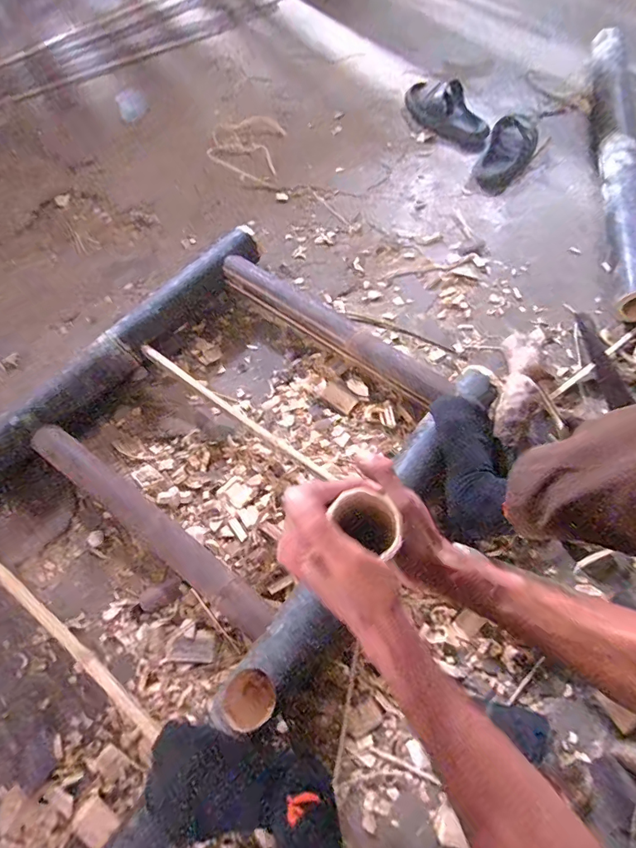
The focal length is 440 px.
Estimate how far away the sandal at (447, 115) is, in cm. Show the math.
Edge pixels: (424, 81), (470, 151)
True size ≈ 20.5 cm
Size in pixels = sqrt((470 - 424)^2 + (151 - 81)^2) = 84 px
Depth = focal length * true size / size in pixels = 440 * 20.5 / 84 = 107.4 cm
